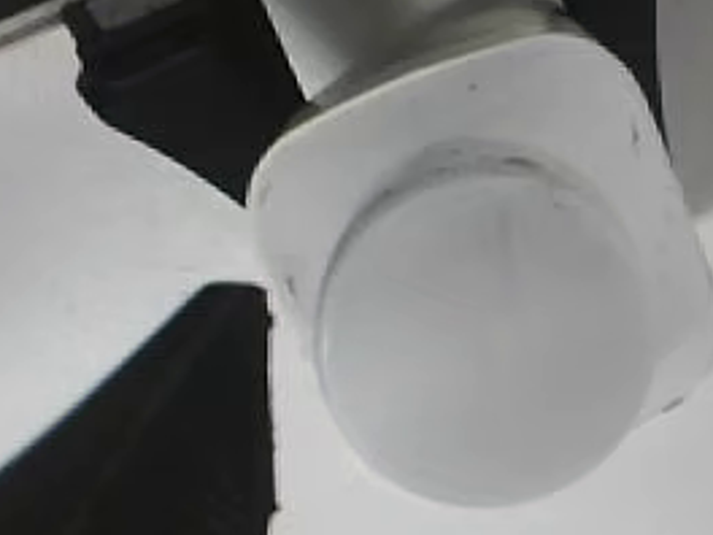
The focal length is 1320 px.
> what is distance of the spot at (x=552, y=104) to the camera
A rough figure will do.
~162 mm
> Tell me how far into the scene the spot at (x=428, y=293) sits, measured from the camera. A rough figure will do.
~145 mm
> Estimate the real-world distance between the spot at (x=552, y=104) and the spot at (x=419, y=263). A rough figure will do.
~31 mm
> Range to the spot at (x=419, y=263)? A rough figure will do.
~145 mm
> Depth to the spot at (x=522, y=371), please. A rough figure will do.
~146 mm
